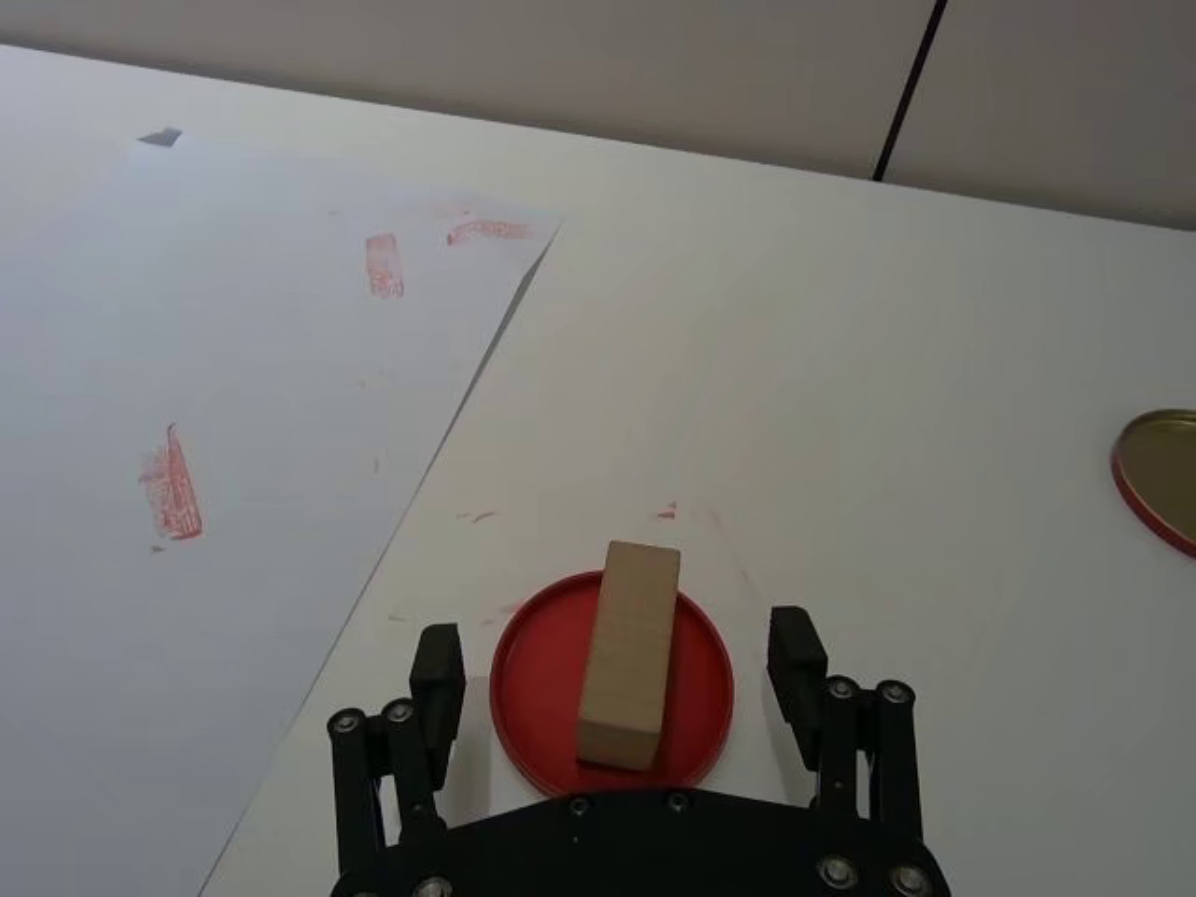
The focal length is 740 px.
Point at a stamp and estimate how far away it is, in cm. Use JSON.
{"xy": [628, 651], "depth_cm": 16.3}
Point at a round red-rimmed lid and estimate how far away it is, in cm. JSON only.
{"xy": [1159, 477], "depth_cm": 24.6}
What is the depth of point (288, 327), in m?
0.282
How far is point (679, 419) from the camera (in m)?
0.262
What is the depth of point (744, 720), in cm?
19.4
